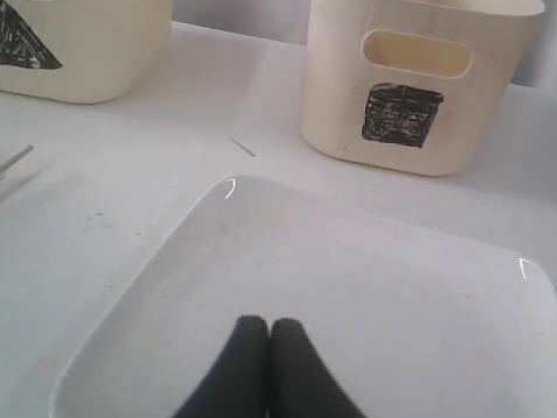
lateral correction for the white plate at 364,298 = Right
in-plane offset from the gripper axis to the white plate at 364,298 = Right 6.4 cm and down 11.5 cm
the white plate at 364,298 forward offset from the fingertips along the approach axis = 22.2 cm
